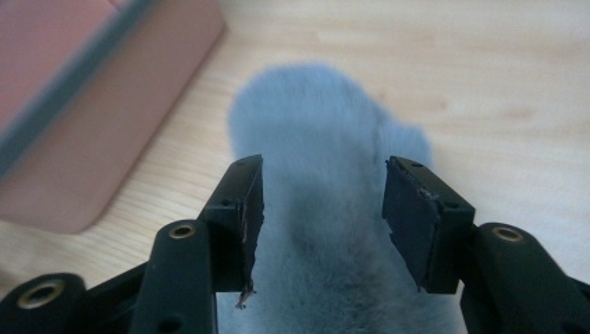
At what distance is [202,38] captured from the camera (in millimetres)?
274

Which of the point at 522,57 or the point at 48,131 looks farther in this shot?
the point at 522,57

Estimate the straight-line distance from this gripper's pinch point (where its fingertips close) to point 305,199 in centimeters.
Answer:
7.2

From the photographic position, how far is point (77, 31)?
33.7 centimetres

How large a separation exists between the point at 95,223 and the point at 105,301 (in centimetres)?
19.8

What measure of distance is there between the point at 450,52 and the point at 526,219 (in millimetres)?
134

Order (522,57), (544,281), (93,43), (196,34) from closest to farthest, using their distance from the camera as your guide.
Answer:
(544,281), (93,43), (522,57), (196,34)

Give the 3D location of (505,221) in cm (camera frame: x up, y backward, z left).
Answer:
(-2.9, -16.2, -11.5)

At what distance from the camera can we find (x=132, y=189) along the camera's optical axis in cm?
23.2

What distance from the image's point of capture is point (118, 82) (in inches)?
8.13

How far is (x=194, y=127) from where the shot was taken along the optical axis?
25.0 cm

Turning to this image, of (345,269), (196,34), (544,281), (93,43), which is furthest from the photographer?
(196,34)

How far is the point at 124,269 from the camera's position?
0.200m

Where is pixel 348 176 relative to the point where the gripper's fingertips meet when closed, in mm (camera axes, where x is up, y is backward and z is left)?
(3, -74, -25)

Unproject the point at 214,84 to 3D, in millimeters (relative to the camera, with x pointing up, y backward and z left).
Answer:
(75, -270, 70)

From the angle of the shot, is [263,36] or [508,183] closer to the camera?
[508,183]

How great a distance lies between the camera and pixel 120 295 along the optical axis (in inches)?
2.46

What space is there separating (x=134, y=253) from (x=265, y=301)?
0.104 metres

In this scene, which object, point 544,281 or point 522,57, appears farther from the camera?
point 522,57

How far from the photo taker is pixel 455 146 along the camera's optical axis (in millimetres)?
190

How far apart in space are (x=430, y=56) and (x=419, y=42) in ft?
0.059

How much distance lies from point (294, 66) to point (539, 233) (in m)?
0.202

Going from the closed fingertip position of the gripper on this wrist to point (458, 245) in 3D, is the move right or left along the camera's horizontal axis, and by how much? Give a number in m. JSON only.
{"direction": "right", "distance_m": 0.031}

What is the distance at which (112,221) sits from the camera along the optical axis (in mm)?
221

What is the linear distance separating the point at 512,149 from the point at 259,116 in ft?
0.556

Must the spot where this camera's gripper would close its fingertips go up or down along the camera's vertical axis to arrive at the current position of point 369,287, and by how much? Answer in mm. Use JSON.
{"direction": "down", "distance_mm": 52}

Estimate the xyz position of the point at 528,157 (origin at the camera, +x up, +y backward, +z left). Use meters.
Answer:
(0.006, -0.176, -0.138)
